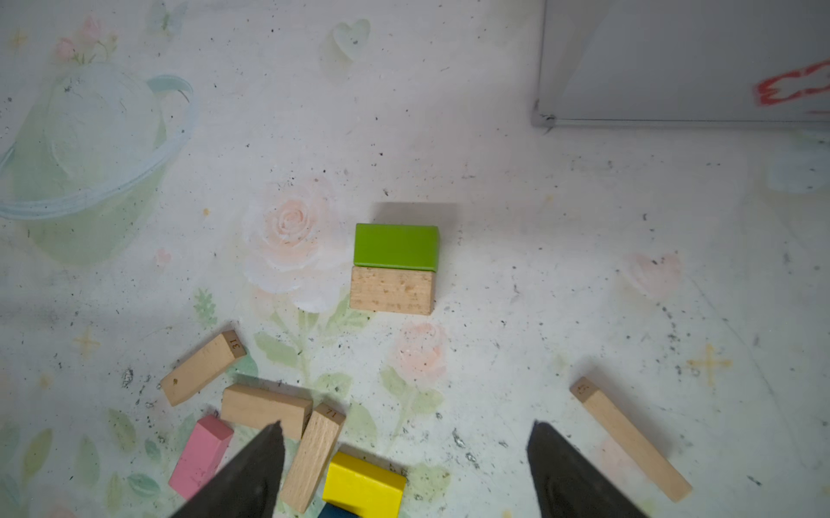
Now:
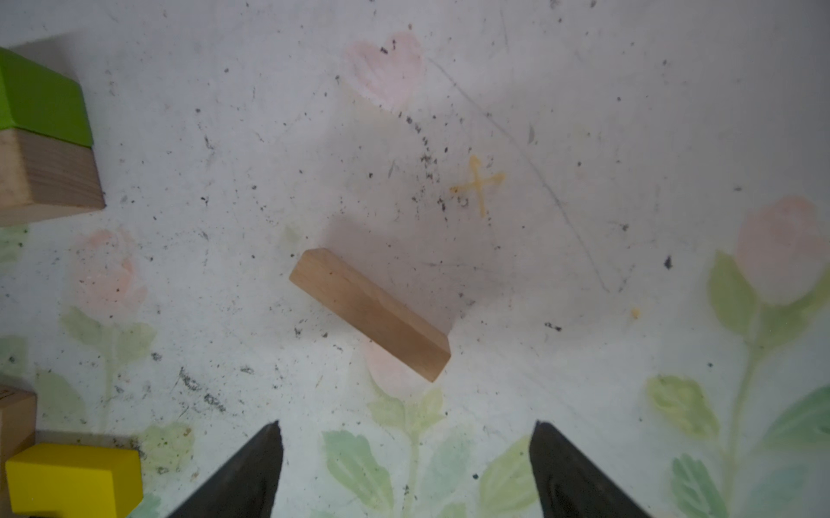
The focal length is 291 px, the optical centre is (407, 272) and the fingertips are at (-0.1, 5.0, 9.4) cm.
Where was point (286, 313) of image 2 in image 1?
[543, 412]
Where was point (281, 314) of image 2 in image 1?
[539, 412]
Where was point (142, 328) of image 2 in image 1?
[434, 394]
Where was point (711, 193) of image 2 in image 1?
out of view
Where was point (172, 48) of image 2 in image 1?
[507, 227]
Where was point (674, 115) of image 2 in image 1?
out of view
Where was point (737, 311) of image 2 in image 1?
out of view
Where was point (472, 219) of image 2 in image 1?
[700, 386]
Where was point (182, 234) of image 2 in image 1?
[481, 340]
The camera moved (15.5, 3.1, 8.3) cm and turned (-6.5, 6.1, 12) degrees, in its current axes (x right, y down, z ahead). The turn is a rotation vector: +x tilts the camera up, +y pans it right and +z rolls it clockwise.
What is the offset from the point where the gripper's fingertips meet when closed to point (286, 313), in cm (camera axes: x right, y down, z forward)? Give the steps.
Same point in image 1: (543, 412)
Lens distortion: small
Without the rotation = (543, 412) rotated by (6.5, -6.1, -12) degrees = (523, 343)
Shift in x = 523 - 286 = 237 px
Pixels from centre = 523 - 407 = 116 px
Depth = (focal length × move right - pixels from centre × move ahead) / shift = (291 × 15.5 - 116 × 8.3) / 237 = (4510.5 - 962.8) / 237 = 3547.7 / 237 = 15.0 cm
Right of the camera = (x - centre x) × depth / focal length = (286 - 407) × 15.0 / 291 = -6.2 cm
Down from the camera = (y - centre y) × depth / focal length = (313 - 272) × 15.0 / 291 = 2.1 cm
From the fingertips = (right, down, depth) - fingertips = (-6.2, 2.1, 15.0) - (-0.1, 5.0, 9.4) = (-6.1, -2.9, 5.6) cm
Between the fingers? no
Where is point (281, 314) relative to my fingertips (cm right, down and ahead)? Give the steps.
Same point in image 1: (539, 412)
Lens distortion: small
Without the rotation = (539, 412) rotated by (6.5, -6.1, -12) degrees = (519, 344)
Shift in x = 519 - 281 = 238 px
Pixels from centre = 519 - 407 = 112 px
Depth = (focal length × move right - pixels from centre × move ahead) / shift = (291 × 15.5 - 112 × 8.3) / 238 = (4510.5 - 929.6) / 238 = 3580.9 / 238 = 15.0 cm
Right of the camera ≈ -6.5 cm
Down from the camera ≈ 2.0 cm
From the fingertips = (right, down, depth) - fingertips = (-6.5, 2.0, 15.0) - (-0.1, 5.0, 9.4) = (-6.4, -3.0, 5.6) cm
Between the fingers? no
